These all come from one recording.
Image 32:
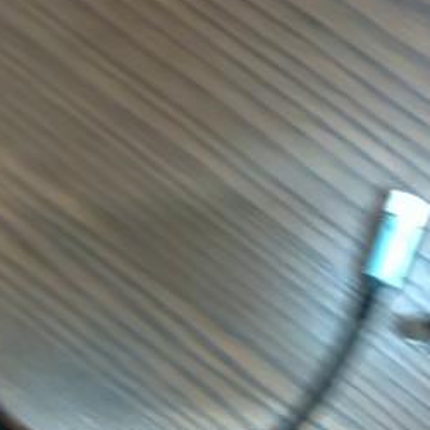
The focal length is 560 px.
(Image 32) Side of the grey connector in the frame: right.
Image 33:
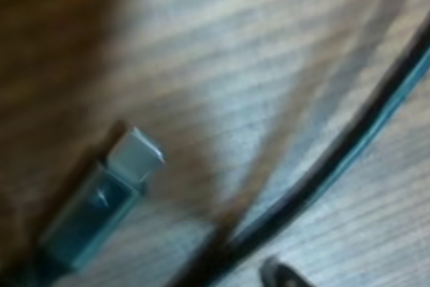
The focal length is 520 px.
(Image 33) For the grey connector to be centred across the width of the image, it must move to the right.
